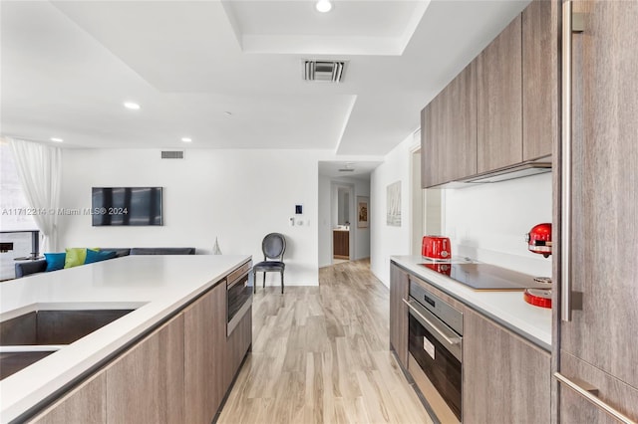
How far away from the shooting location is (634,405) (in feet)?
2.01

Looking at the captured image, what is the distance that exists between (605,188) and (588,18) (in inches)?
17.7

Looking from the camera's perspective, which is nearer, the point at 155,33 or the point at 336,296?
the point at 155,33

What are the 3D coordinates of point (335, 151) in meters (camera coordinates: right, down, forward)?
(0.30, -1.12, 5.19)

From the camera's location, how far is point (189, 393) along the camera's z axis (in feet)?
4.27

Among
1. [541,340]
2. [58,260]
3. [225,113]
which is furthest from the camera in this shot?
[58,260]

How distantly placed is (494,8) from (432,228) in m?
2.65

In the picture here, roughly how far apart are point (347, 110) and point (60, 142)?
16.7 ft

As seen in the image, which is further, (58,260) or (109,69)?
(58,260)

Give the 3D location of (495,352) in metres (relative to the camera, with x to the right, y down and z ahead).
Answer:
(0.70, 0.56, 1.11)

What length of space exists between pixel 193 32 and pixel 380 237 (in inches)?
186

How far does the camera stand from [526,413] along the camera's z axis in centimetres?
96

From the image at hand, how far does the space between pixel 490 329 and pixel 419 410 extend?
107 centimetres

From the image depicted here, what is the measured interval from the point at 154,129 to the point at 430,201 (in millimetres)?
4082

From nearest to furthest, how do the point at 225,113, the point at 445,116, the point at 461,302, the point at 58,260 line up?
the point at 461,302
the point at 445,116
the point at 225,113
the point at 58,260

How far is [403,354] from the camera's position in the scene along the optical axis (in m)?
2.20

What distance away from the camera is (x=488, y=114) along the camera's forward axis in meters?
1.54

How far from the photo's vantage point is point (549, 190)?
162 centimetres

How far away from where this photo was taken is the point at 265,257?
5.00m

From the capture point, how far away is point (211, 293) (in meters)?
1.59

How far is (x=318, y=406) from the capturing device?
6.17 ft

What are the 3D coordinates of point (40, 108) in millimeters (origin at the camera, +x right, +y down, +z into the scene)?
(-3344, -1238, 3363)

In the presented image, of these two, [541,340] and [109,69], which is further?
[109,69]
